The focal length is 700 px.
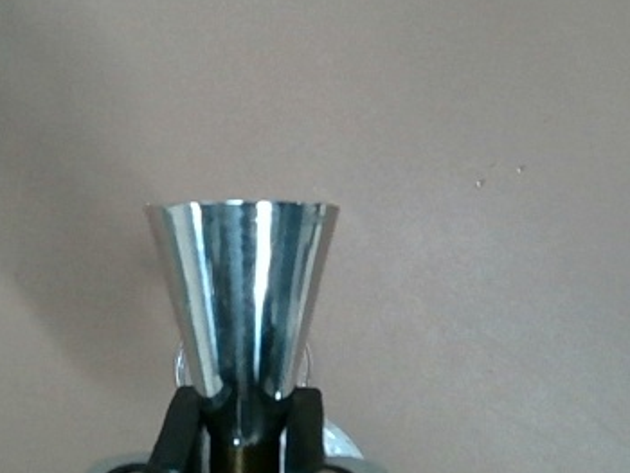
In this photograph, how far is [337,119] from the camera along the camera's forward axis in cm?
34.5

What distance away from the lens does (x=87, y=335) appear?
34.7 centimetres

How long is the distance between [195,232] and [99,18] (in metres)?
0.231

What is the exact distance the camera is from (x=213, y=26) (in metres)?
0.328

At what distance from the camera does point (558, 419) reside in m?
0.390

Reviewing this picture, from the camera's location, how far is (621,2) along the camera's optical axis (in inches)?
13.91

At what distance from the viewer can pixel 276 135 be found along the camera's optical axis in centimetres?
34.2

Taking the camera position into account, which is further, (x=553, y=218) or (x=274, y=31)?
(x=553, y=218)

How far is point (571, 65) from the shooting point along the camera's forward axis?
356 mm

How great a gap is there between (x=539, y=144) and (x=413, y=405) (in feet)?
0.497

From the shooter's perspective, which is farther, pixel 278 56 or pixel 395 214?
pixel 395 214

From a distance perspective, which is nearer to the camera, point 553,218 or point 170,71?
point 170,71

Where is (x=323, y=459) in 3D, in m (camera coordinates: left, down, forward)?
(-0.001, 0.041, 0.132)

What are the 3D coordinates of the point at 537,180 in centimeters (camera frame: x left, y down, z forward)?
(-11.5, -2.9, 36.4)

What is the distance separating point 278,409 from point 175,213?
4.4 cm

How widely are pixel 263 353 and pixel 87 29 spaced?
242mm

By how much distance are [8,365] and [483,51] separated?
0.284 meters

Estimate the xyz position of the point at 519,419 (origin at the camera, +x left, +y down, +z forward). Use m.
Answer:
(-0.110, 0.099, 0.387)

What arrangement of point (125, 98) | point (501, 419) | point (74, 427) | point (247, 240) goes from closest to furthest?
point (247, 240) → point (125, 98) → point (74, 427) → point (501, 419)

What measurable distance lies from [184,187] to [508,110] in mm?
168

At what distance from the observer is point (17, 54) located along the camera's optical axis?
0.318 meters

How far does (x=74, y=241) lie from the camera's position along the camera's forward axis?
338 millimetres

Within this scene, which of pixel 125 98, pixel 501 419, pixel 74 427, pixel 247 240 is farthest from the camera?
pixel 501 419
